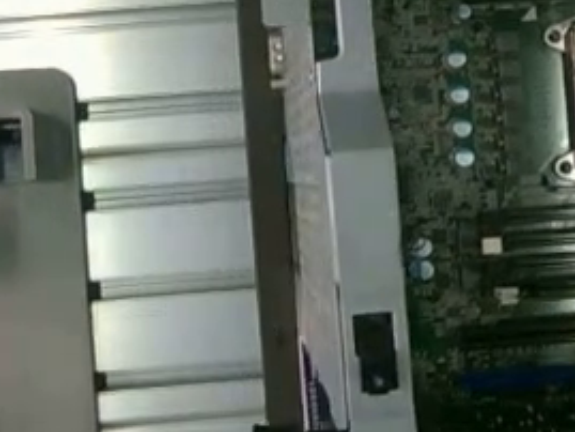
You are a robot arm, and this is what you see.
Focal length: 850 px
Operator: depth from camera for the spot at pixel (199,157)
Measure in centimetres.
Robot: Roughly 37.3 cm.
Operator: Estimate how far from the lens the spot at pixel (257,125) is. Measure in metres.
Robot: Close to 0.355 m.
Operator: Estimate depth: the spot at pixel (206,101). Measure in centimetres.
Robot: Somewhere near 37.2 cm.
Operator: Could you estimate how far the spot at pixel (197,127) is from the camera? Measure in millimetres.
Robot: Its depth is about 372 mm.
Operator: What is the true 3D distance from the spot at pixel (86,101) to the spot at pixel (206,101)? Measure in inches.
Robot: About 2.1 in.
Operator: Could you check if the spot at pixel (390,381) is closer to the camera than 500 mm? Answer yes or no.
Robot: Yes.
